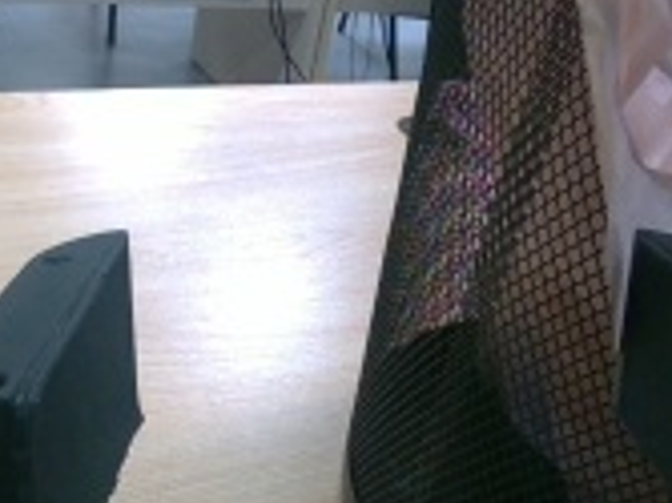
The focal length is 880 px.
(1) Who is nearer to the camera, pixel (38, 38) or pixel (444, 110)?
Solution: pixel (444, 110)
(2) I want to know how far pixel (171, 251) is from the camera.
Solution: 394 millimetres
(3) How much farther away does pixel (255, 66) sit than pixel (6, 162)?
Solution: 1568 millimetres
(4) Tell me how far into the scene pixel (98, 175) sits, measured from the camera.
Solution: 440 millimetres
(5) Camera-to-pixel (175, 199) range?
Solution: 436 millimetres
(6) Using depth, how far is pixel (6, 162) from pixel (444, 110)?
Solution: 294 millimetres
